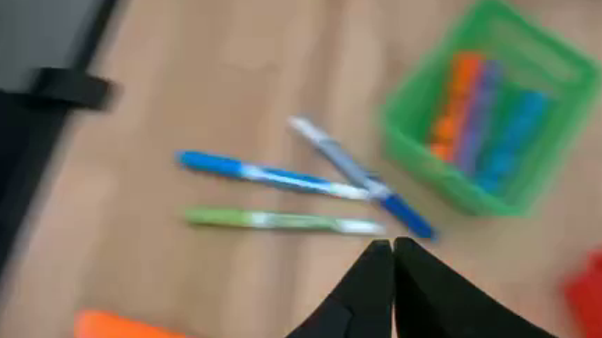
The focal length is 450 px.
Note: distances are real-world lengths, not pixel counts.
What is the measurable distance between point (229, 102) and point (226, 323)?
15.4 centimetres

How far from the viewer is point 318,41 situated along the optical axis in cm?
35.6

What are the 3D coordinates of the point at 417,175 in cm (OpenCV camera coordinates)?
(8.3, 0.5, 31.5)

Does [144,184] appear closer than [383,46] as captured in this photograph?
Yes

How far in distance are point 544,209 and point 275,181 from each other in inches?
7.71

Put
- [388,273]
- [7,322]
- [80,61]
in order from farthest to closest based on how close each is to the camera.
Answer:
[80,61] > [7,322] > [388,273]

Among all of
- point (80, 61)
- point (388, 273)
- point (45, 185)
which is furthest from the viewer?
point (80, 61)

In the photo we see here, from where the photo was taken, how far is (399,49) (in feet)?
1.17

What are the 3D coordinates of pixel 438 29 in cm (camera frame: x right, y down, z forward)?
(11.4, -11.6, 36.5)

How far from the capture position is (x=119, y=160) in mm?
316

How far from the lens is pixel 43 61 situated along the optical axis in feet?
1.12

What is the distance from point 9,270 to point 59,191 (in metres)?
0.06

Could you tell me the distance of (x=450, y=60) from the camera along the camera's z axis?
329 mm

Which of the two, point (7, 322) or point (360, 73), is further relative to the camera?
point (360, 73)

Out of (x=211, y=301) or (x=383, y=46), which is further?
(x=383, y=46)

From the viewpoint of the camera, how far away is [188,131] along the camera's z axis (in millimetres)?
325

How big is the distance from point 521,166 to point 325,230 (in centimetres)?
15.2

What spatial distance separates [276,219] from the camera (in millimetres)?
302

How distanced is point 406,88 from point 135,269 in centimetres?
20.5

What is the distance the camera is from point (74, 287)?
286mm

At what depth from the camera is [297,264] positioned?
11.56 inches

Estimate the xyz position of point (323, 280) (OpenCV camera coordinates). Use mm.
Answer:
(15, 72, 290)

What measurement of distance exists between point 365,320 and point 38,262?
0.938ft
